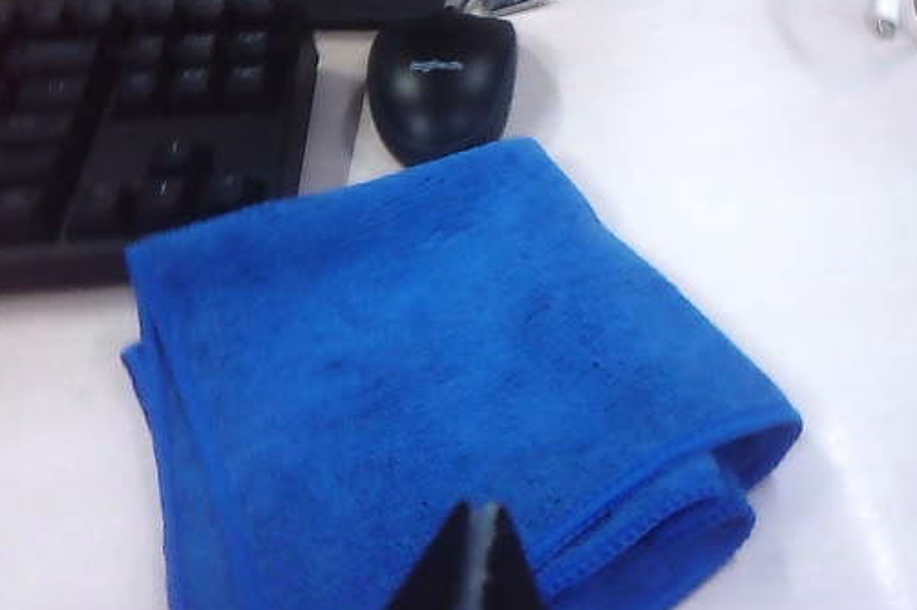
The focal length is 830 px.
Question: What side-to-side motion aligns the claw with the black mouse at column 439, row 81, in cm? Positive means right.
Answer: -4.0

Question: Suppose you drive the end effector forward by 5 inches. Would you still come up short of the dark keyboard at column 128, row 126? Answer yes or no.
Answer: yes

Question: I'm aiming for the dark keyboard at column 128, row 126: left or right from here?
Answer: left

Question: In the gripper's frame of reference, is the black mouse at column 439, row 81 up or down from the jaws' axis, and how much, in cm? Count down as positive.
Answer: 4.0

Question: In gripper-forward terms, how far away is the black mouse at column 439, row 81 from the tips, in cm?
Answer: 23.0

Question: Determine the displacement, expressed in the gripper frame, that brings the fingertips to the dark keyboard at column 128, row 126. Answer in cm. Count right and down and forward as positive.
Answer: -14.7, 4.7, 20.4

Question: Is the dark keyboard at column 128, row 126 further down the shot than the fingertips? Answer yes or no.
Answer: no

